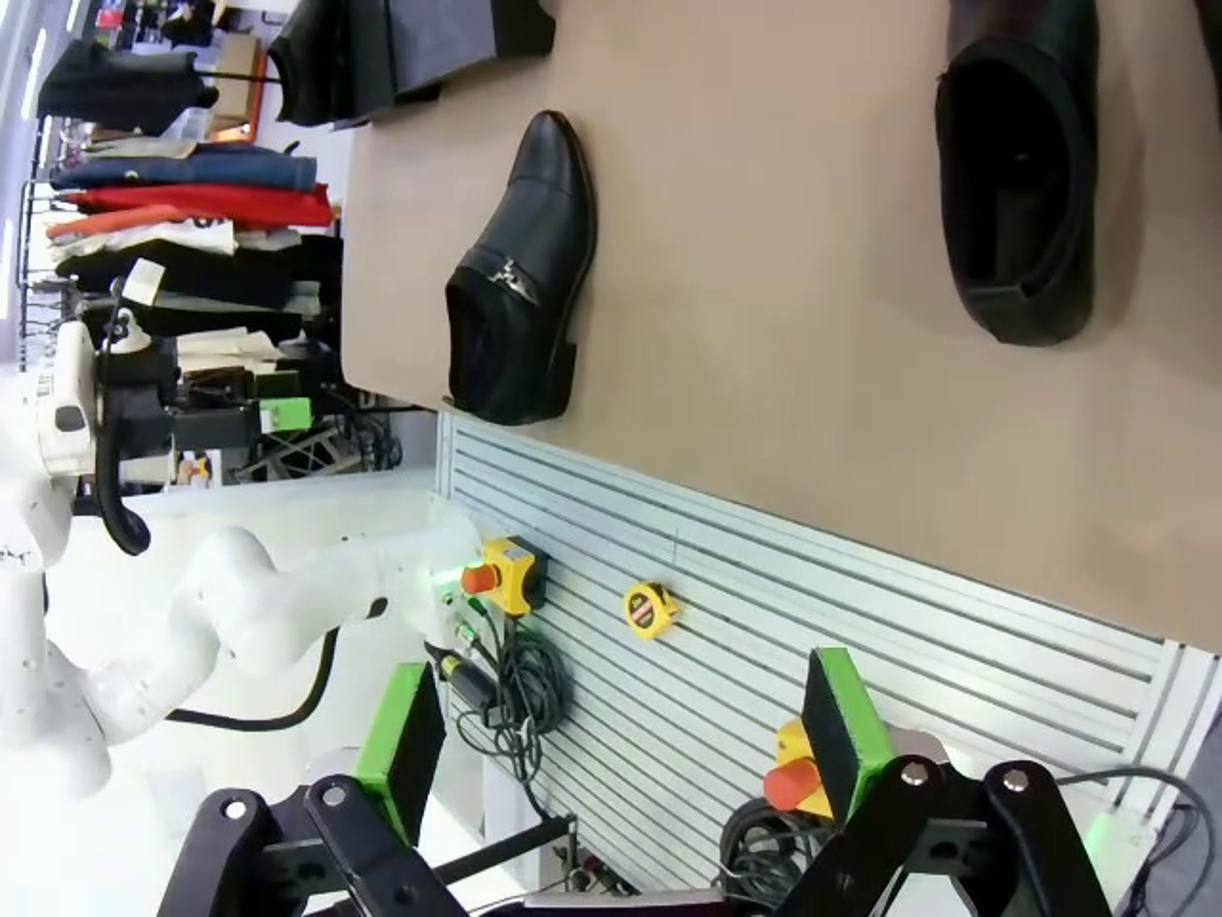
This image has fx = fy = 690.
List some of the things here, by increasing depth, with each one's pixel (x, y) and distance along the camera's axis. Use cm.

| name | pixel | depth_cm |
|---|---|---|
| black leather shoe | [1016, 109] | 24.9 |
| black leather shoe | [510, 300] | 53.1 |
| coiled black cable | [764, 851] | 62.1 |
| black garment | [312, 56] | 69.4 |
| yellow tape measure | [650, 610] | 73.5 |
| coiled black cable | [531, 681] | 91.5 |
| red garment | [86, 226] | 121.6 |
| black garment | [115, 90] | 131.4 |
| blue jeans | [209, 163] | 138.4 |
| black garment | [155, 321] | 147.8 |
| red garment | [256, 207] | 151.2 |
| black garment | [247, 277] | 153.2 |
| cardboard box | [239, 54] | 448.9 |

